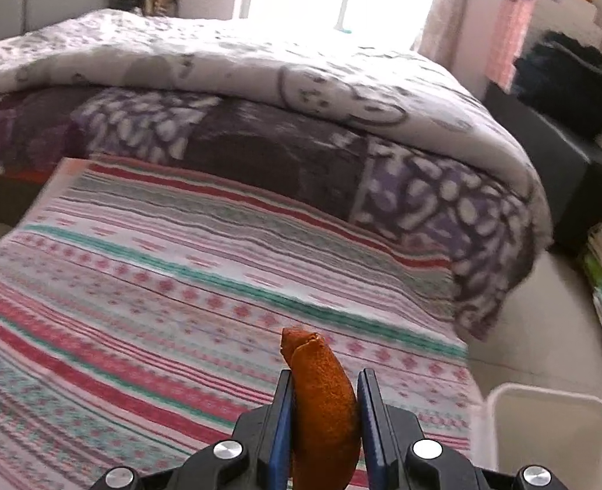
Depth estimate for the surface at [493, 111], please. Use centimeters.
181.6
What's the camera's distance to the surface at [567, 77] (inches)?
46.4
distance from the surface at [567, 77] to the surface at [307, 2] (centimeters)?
172.8
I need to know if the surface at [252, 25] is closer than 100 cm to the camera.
no
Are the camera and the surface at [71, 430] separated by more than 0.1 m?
yes
